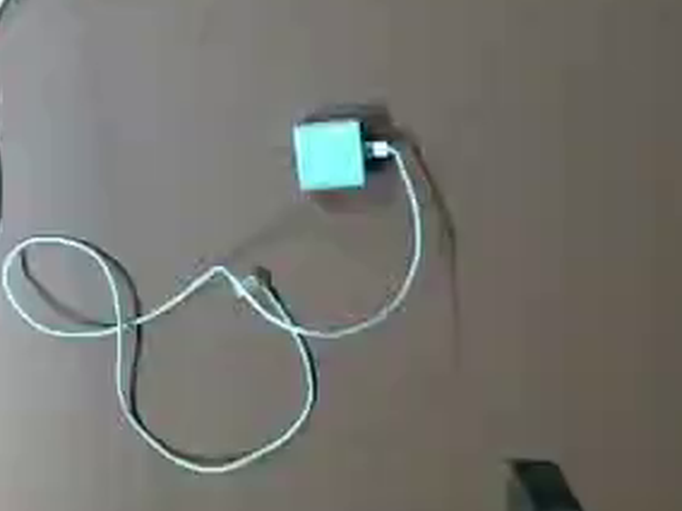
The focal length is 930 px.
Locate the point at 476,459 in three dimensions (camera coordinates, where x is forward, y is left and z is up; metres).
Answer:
(0.685, -0.095, -0.142)

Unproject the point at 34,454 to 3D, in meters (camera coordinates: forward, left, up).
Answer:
(0.679, 0.221, -0.142)

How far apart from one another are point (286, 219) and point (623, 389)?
10.36 inches

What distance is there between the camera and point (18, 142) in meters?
0.612

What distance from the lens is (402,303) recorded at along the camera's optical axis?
2.134 ft

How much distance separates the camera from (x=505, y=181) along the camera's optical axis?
0.626 m

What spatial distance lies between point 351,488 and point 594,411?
0.180 m

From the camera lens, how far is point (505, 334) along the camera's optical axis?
0.658 m

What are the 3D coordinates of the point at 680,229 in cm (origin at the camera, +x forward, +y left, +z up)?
(63.8, -22.7, 1.9)

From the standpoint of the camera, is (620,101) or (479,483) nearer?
(620,101)

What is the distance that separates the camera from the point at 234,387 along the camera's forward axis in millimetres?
667

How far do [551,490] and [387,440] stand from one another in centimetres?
55.9

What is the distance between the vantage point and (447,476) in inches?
27.13

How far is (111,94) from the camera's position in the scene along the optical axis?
60.4 centimetres

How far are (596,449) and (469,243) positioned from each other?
178 millimetres

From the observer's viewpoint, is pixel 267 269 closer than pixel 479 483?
Yes

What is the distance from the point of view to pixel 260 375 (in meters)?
0.664

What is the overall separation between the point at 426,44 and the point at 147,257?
0.237 m

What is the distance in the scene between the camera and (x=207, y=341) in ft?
2.154

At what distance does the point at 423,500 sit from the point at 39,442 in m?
0.279
